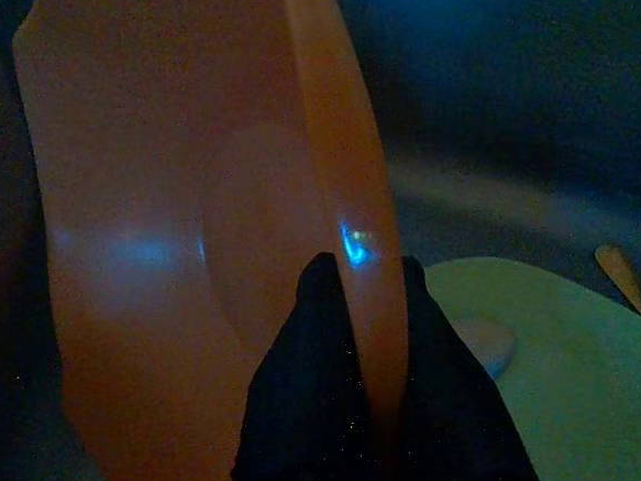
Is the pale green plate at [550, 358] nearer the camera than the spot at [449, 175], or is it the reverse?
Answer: pale green plate at [550, 358]
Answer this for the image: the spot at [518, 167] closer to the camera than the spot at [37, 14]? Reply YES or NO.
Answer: NO
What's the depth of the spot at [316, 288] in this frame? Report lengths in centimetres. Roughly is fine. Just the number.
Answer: 7
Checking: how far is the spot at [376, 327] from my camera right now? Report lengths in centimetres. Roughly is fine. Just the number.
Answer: 6
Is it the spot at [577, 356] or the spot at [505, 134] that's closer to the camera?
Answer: spot at [577, 356]
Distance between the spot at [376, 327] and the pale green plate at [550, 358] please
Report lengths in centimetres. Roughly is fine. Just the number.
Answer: 20
